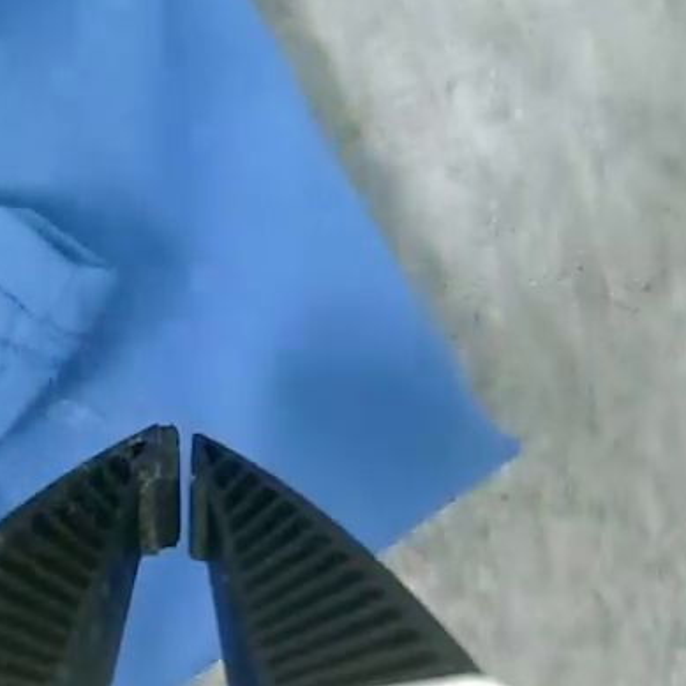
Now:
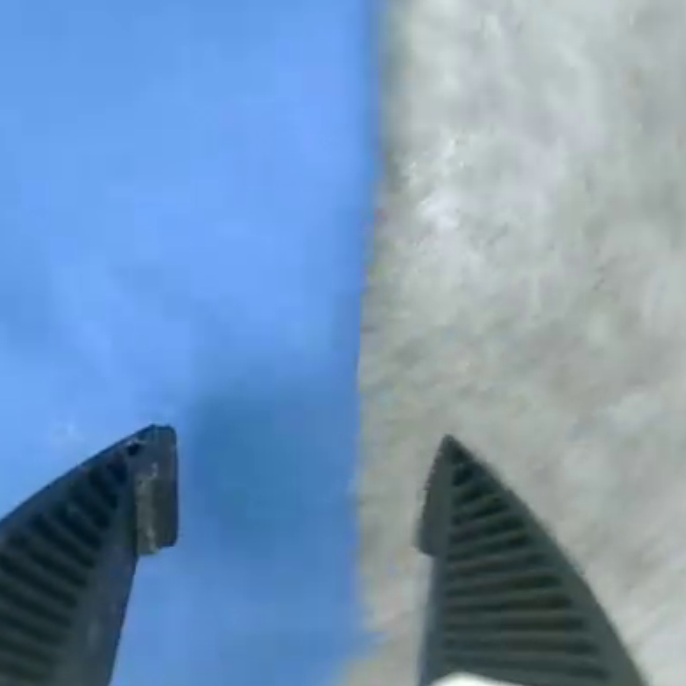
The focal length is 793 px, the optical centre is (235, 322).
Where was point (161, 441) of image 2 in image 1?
on the gripper
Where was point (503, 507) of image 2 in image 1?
on the gripper
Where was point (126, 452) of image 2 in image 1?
on the gripper
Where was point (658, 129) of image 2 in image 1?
out of view
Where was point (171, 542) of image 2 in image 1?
on the gripper
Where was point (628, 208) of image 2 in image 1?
out of view
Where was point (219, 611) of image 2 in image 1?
out of view
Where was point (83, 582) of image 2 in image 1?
on the gripper
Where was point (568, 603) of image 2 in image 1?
on the gripper
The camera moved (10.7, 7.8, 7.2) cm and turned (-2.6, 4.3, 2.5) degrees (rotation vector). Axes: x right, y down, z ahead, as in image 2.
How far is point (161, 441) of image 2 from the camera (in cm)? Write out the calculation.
In image 1: it moves with the camera, so can't triangulate
Depth by eye ≈ 13.1 cm
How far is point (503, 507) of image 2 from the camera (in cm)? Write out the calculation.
In image 1: it moves with the camera, so can't triangulate
Depth by eye ≈ 10.9 cm
